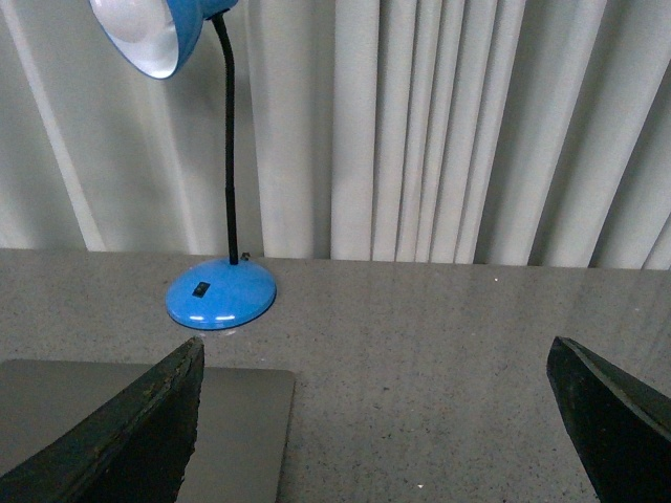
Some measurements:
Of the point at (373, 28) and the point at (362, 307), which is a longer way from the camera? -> point at (362, 307)
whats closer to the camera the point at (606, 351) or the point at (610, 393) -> point at (610, 393)
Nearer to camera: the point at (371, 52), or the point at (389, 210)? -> point at (371, 52)
